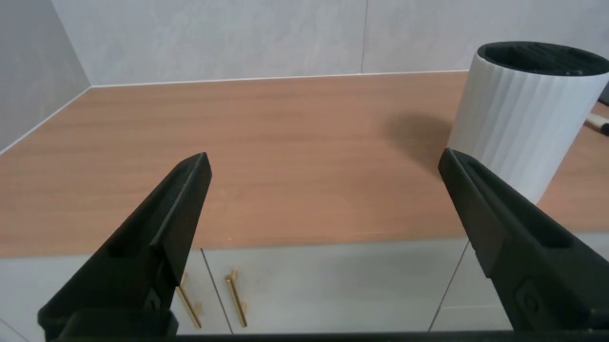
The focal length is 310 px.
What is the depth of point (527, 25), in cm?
85.0
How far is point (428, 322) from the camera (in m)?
0.665
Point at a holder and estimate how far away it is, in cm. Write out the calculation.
Location: (526, 110)
Edges: (469, 72), (576, 134)
Apparent size = sqrt((576 - 469)**2 + (134 - 72)**2) = 124 px
True size ~ 15.4 cm
Depth = focal length * true size / apparent size = 310 * 15.4 / 124 = 38.5 cm
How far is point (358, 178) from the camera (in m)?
0.526
